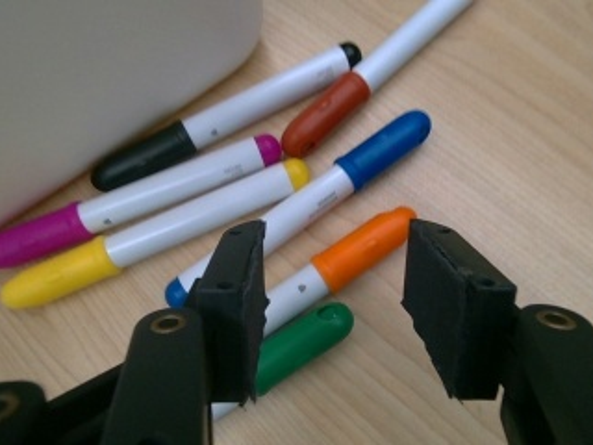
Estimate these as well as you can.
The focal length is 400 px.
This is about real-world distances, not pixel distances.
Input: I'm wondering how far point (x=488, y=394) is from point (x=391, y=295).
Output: Approx. 9.4 cm
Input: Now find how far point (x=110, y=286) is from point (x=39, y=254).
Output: Approx. 3.0 cm
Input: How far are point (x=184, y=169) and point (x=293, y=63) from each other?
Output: Approx. 7.9 cm
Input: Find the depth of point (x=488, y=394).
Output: Approx. 7.5 cm
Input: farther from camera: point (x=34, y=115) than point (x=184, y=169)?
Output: No
